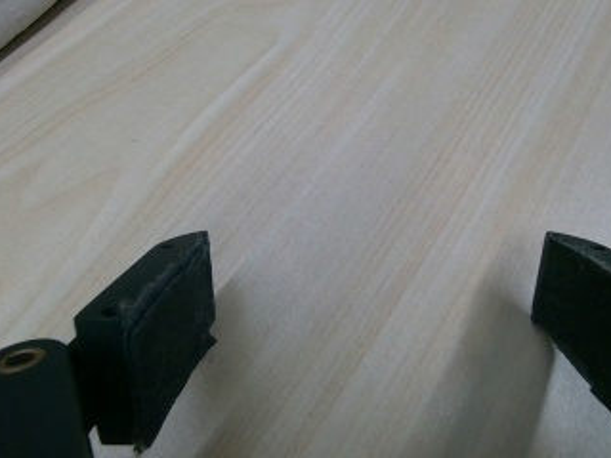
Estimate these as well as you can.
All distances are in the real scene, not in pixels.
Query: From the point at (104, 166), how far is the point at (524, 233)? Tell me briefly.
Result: About 12.5 cm.
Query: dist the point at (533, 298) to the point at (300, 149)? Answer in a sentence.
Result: It's about 7.7 cm.
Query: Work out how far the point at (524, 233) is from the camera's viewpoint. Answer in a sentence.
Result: The depth is 11.1 cm.
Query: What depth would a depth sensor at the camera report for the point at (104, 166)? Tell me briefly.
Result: Around 13.0 cm.
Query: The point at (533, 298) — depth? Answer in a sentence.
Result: Its depth is about 9.9 cm.
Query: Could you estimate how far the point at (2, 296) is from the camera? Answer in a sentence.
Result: Its depth is about 11.3 cm.
